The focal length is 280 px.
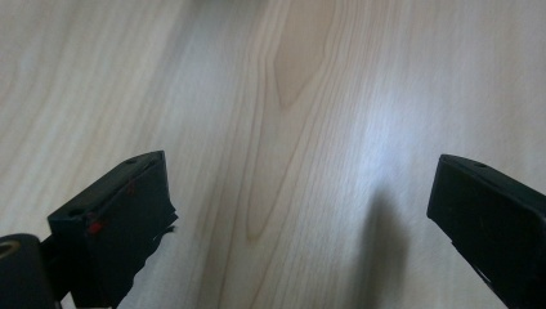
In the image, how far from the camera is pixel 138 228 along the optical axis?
66mm

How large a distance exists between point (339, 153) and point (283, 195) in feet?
0.098

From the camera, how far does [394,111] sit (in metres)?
0.127

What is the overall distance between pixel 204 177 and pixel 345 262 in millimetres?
66

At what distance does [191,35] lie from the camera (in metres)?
0.140

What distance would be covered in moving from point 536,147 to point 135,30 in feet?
0.642

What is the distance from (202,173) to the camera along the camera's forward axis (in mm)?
119

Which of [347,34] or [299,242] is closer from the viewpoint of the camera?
[299,242]

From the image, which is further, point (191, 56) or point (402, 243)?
point (191, 56)

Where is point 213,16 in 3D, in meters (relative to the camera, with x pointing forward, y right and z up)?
(0.143, -0.031, 0.071)

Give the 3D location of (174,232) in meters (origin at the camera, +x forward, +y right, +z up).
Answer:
(0.111, -0.039, -0.031)

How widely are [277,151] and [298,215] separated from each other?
1.13 inches

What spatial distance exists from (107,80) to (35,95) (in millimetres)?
33

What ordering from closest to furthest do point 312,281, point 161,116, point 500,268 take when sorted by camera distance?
point 500,268 < point 312,281 < point 161,116

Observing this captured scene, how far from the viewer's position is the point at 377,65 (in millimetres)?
134

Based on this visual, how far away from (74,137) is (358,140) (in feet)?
0.415

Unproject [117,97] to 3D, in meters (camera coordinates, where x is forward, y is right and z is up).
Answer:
(0.130, -0.072, 0.027)

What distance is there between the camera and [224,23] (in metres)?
0.142

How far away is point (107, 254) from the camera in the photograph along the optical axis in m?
0.056

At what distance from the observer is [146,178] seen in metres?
0.070

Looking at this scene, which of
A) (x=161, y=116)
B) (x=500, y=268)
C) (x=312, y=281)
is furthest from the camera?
(x=161, y=116)

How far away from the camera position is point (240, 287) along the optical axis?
10.5 cm

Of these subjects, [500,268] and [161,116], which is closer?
[500,268]
